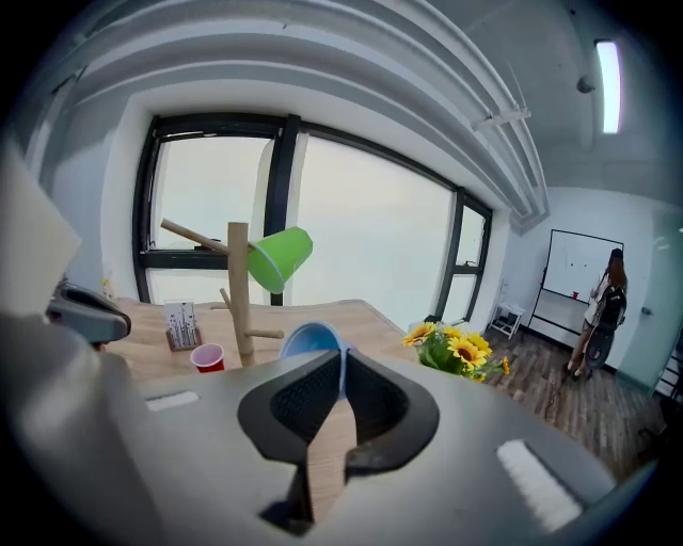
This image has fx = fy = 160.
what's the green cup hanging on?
it's hanging on a branch of the wooden rack.
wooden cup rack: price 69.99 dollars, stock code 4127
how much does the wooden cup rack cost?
69.99 dollars
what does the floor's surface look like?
it has a wood-grain plank pattern in greyish brown.
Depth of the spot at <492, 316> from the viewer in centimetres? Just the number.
191.0
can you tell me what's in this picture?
a gripper reaches over a wooden table with cups, a wooden cup rack and sunflowers by big windows, while someone stands near a whiteboard in the background.
